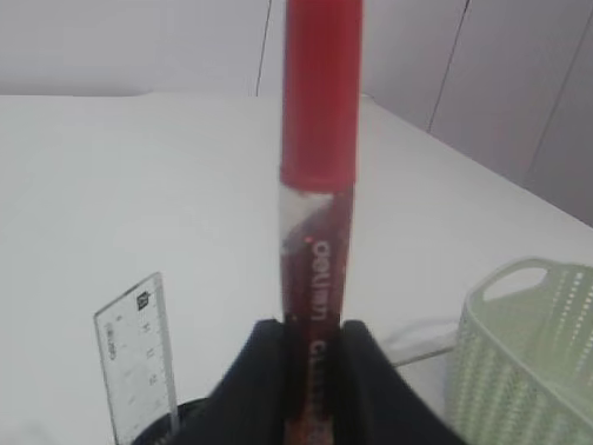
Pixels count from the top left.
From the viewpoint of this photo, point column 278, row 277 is 0.483 meters away.
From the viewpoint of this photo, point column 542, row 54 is 1.262 meters away.
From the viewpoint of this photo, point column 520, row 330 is 0.407 meters away.
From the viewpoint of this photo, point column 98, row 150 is 0.644 meters away.
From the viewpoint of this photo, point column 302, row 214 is 0.104 meters away.
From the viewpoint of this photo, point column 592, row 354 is 0.418 meters away.
